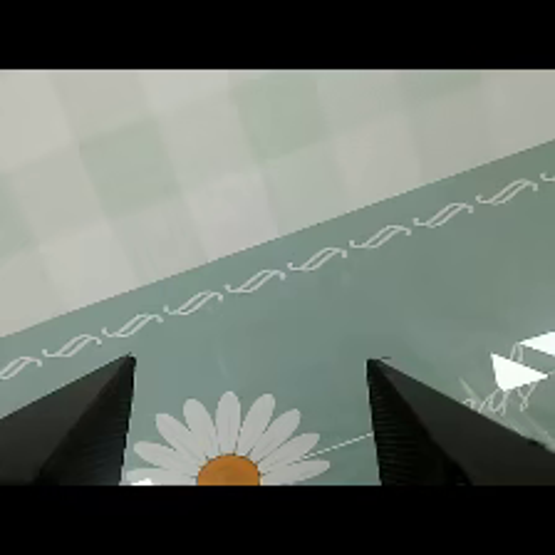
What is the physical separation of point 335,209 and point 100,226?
121 millimetres

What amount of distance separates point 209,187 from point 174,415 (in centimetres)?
13.2

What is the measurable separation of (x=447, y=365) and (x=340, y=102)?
162 millimetres

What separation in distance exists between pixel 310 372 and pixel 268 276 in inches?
2.49

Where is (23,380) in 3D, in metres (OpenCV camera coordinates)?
(-0.128, 0.051, 0.325)

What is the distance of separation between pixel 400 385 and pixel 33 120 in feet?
0.790

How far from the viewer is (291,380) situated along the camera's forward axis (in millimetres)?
339

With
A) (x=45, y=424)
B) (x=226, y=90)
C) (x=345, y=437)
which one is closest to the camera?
(x=45, y=424)

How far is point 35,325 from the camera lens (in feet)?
1.034

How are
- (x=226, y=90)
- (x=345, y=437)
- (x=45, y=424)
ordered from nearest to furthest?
(x=45, y=424) < (x=226, y=90) < (x=345, y=437)

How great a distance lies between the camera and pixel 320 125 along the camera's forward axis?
295mm

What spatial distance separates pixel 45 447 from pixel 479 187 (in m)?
0.285

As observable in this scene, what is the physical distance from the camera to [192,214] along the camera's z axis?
303 millimetres

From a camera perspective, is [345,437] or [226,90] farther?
[345,437]

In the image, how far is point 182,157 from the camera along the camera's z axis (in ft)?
0.963

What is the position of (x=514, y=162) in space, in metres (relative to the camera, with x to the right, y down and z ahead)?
(0.134, -0.065, 0.311)

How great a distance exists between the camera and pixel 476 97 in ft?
0.979

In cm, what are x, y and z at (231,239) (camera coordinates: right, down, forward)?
(-1.4, -2.5, 31.0)

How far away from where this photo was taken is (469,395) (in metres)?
0.353

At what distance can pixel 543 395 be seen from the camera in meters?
0.357

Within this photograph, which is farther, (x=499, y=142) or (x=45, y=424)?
(x=499, y=142)

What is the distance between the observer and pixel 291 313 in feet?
1.069
